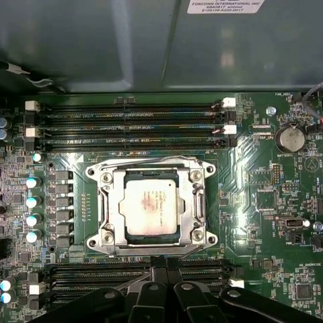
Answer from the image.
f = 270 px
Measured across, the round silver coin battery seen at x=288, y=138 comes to 2.3 centimetres.
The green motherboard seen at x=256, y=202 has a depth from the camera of 21.4 centimetres.
